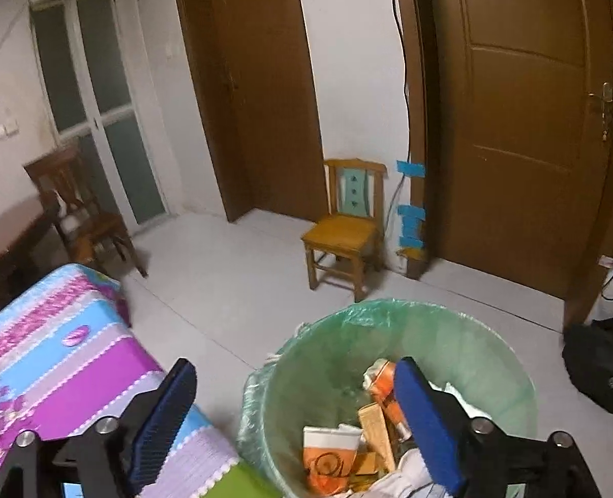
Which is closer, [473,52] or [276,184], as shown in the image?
[473,52]

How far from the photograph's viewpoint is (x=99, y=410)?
0.237 metres

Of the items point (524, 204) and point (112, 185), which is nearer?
point (524, 204)

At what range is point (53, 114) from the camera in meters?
1.582

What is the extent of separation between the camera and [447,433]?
6.6 centimetres

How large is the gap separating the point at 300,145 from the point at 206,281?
100.7cm

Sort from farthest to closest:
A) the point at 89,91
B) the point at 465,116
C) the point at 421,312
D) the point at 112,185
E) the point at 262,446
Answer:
the point at 112,185 → the point at 89,91 → the point at 465,116 → the point at 421,312 → the point at 262,446

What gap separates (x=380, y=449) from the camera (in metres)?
0.260

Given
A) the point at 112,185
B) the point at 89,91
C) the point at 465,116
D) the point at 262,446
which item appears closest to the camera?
the point at 262,446

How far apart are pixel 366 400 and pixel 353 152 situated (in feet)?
4.247

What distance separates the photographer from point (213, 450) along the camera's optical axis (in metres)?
0.205

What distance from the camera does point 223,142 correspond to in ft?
6.939

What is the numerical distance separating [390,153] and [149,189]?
2.145 m

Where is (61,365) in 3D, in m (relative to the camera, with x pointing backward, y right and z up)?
(-0.289, -0.318, -0.143)

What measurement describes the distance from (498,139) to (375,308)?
1286 mm

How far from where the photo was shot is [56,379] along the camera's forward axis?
10.61 inches

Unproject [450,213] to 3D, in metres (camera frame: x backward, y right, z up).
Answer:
(-1.498, 0.750, 0.195)

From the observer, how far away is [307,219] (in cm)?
220.5

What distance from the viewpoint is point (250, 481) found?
181 millimetres

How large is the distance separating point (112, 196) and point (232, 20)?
1.693m

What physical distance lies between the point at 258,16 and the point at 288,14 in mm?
238

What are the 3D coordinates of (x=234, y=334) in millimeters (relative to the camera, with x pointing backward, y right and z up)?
(-1410, -341, -401)
